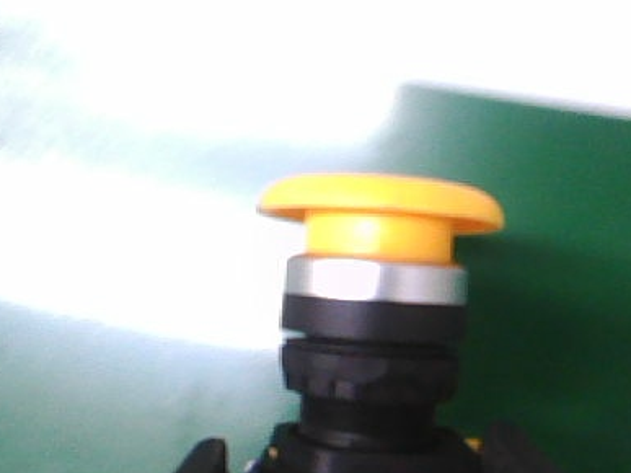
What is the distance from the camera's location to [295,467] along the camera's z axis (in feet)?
0.34

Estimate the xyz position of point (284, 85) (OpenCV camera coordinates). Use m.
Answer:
(-0.007, -0.032, 0.174)

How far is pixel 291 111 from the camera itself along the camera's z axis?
0.17 m

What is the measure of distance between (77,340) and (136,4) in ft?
0.26

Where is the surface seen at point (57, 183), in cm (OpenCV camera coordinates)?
(-5.4, -1.1, 17.4)

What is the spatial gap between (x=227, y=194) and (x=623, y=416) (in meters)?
0.10

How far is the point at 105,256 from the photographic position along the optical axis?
0.17 metres

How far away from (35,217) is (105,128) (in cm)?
2.4

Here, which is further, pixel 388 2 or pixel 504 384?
pixel 388 2

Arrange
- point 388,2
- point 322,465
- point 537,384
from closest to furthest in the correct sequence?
1. point 322,465
2. point 537,384
3. point 388,2

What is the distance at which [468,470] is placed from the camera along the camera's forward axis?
0.338 feet

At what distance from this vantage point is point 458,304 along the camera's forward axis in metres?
0.11

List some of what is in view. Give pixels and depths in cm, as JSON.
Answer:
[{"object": "button", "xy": [379, 237], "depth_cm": 10.7}]

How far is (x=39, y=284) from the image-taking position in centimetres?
17.3

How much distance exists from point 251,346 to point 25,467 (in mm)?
53

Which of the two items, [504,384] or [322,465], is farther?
[504,384]

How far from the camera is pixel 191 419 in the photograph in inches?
6.64

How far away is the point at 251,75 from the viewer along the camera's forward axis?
0.17 metres
